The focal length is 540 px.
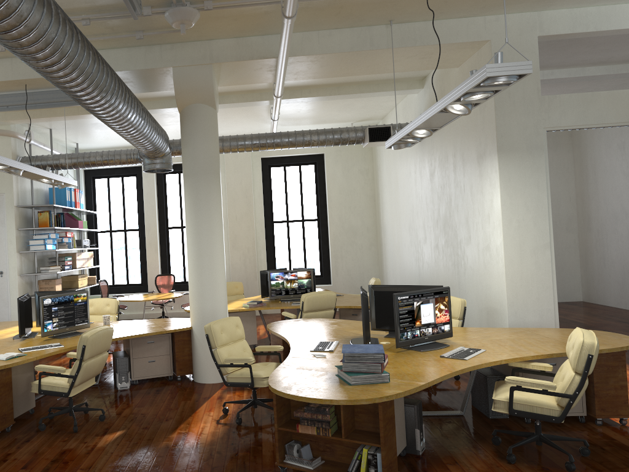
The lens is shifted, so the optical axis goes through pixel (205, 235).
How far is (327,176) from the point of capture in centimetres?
1361

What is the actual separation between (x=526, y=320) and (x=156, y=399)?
14.9 ft

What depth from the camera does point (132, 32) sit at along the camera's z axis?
6568 millimetres

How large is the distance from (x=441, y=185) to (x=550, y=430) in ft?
14.9

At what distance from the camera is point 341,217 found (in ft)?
44.5

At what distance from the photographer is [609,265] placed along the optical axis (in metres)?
11.9

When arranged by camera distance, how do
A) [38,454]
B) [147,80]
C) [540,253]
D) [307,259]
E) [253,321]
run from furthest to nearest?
1. [307,259]
2. [253,321]
3. [147,80]
4. [540,253]
5. [38,454]

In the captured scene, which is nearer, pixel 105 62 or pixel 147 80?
pixel 105 62

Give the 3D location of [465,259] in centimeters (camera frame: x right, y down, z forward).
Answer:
(372, 34, 780)

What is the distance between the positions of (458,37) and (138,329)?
18.0 ft

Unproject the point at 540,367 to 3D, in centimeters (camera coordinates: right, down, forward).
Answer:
(285, 112, 464)

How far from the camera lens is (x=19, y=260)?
10.6 m

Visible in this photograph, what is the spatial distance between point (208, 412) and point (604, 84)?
9.84m

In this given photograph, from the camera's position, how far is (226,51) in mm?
6928

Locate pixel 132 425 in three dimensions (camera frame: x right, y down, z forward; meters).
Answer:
(-0.76, 1.97, 5.67)

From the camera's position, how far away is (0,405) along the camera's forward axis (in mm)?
5491

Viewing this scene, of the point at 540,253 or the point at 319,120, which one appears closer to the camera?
the point at 540,253

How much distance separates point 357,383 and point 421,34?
185 inches

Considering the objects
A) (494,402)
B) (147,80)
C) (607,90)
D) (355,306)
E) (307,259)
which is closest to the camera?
(494,402)

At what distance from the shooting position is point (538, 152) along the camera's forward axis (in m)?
6.56

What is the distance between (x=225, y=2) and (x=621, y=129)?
396 inches

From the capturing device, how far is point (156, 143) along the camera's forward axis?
325 inches

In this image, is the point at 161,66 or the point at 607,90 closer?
the point at 161,66
